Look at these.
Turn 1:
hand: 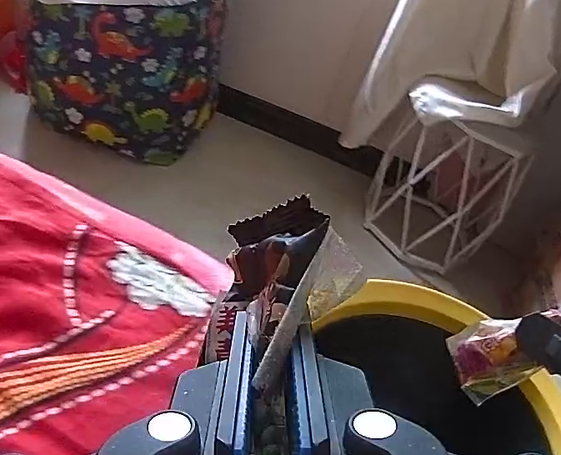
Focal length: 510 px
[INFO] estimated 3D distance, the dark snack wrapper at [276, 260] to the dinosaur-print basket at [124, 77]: 1.09 m
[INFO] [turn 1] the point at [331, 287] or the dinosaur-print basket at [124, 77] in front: The point at [331, 287]
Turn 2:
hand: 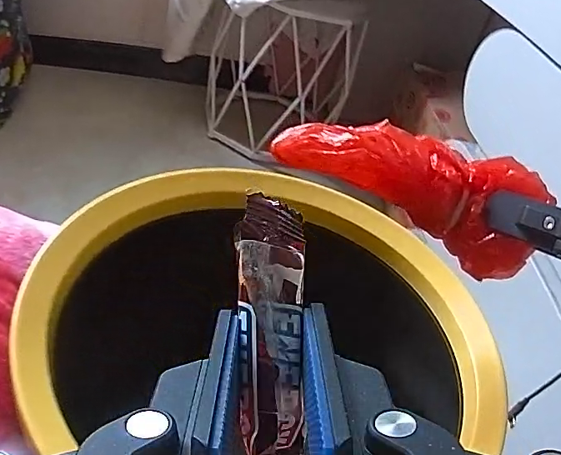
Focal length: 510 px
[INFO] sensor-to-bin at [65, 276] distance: 0.26 m
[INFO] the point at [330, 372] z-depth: 0.10 m
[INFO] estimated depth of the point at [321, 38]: 1.12 m
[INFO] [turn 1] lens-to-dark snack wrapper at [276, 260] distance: 0.13 m
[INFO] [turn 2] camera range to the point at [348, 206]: 0.36 m
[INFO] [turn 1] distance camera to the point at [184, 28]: 1.07 m
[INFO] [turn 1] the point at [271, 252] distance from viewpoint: 0.13 m
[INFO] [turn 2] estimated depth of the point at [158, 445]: 0.08 m
